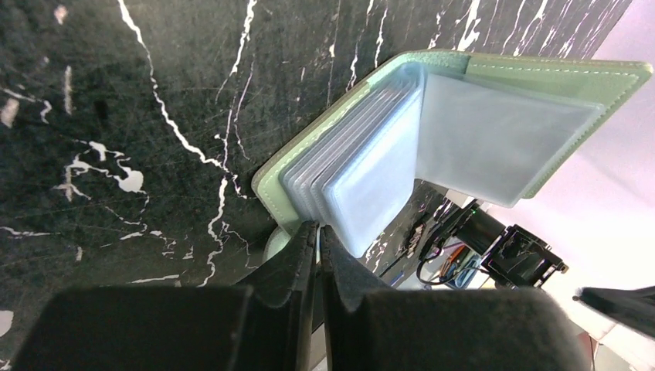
pixel column 253, row 137 range from camera: 10.3cm
further back: pixel column 580, row 74 or pixel column 505, row 44: Pixel column 505, row 44
closer one (pixel column 316, row 232, pixel column 51, row 124): Pixel column 51, row 124
pixel column 168, row 64 camera distance: 7.2cm
pixel column 207, row 215 depth: 11.1cm
